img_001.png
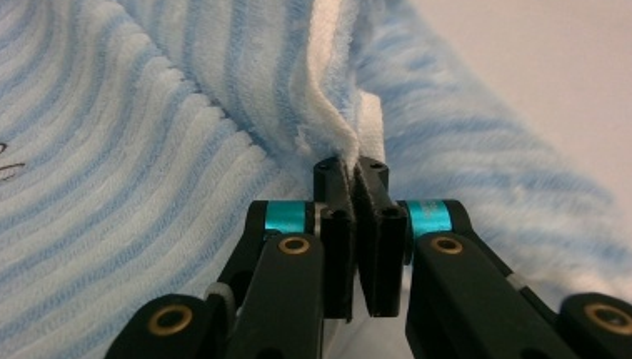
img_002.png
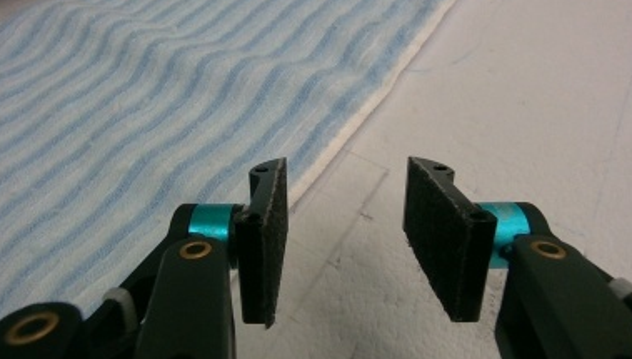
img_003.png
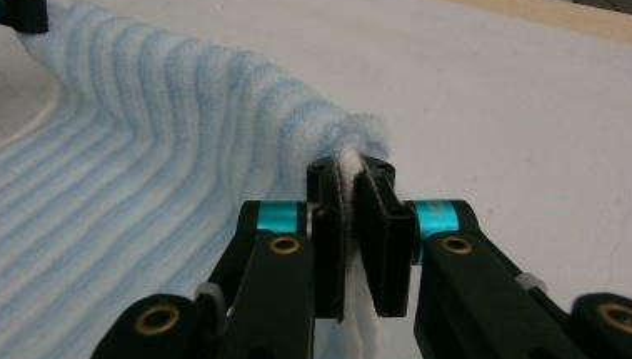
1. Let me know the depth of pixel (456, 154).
190 mm
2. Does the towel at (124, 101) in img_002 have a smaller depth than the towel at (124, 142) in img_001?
no
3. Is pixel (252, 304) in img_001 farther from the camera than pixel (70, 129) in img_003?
no
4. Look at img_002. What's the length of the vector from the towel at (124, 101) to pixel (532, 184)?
200 mm
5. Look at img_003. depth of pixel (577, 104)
201 mm
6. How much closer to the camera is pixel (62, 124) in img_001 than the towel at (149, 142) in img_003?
80 mm
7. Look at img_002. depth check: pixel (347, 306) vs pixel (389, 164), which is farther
pixel (389, 164)
